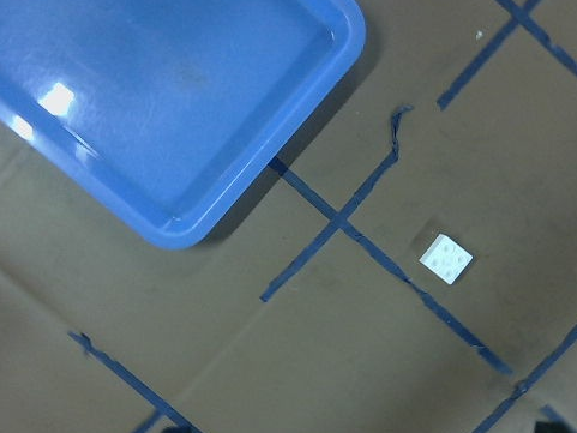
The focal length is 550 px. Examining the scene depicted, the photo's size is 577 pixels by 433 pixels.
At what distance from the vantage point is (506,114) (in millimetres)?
490

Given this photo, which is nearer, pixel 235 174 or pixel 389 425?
pixel 235 174

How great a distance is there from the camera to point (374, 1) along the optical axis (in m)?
0.486

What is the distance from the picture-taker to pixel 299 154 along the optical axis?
0.499 m

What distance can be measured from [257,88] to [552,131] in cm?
26.8

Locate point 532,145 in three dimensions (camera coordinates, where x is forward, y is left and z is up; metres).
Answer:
(0.491, -0.220, 0.064)

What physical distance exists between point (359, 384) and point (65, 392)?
0.902 feet

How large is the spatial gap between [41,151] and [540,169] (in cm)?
43.4

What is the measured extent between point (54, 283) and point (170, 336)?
0.379 ft

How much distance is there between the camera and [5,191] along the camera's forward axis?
1.681 ft

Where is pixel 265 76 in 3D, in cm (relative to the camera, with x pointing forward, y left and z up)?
(49.4, 2.0, 12.3)

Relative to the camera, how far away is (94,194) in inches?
18.77

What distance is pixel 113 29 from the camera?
49.5cm

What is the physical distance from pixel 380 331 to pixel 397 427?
0.096 m

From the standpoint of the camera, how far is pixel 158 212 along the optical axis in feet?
1.639

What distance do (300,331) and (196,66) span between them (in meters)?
0.256

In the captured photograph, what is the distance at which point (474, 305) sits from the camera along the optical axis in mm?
506

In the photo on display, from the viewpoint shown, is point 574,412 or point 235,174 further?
point 574,412

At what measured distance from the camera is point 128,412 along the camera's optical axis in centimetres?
52.6

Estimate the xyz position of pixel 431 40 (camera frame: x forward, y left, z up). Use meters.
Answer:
(0.487, -0.126, 0.156)
